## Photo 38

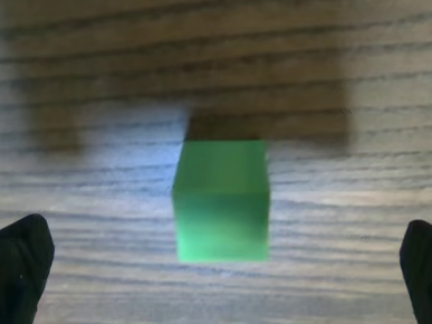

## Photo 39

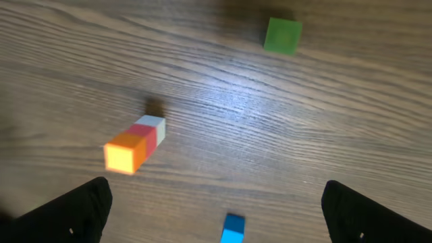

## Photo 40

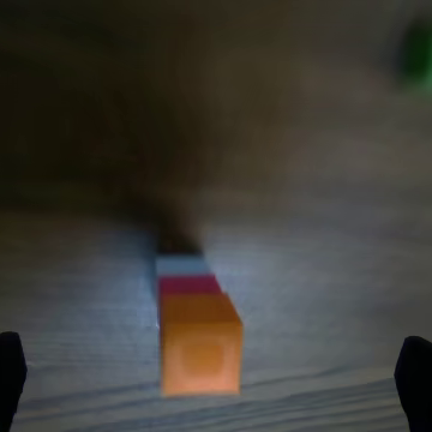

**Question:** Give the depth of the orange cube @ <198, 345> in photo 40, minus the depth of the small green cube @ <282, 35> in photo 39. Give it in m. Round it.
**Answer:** -0.06 meters.

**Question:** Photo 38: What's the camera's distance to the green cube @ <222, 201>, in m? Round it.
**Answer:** 0.10 meters.

